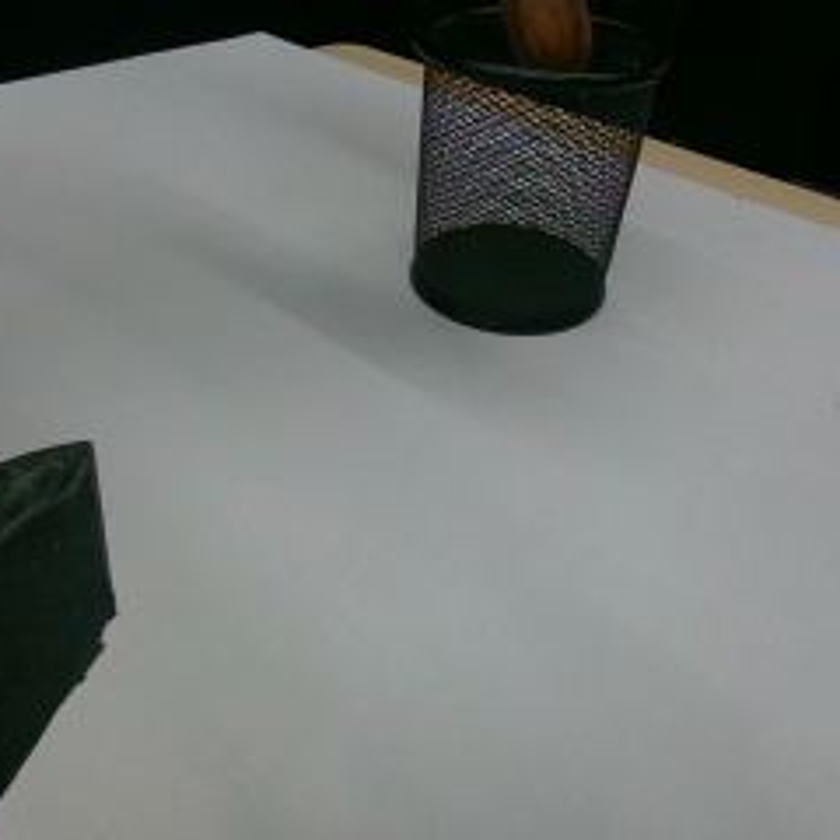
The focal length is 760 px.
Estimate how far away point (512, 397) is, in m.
0.267
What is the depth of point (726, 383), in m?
0.280
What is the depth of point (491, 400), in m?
0.265
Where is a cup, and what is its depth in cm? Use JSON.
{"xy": [530, 131], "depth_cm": 24.7}
